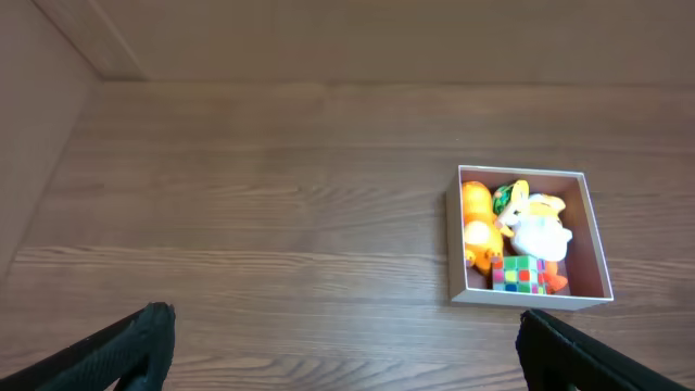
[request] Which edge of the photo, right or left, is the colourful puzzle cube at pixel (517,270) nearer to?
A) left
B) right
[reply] B)
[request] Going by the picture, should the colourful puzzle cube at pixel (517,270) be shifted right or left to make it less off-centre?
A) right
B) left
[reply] B)
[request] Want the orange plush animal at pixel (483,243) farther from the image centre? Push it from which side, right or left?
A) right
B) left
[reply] B)
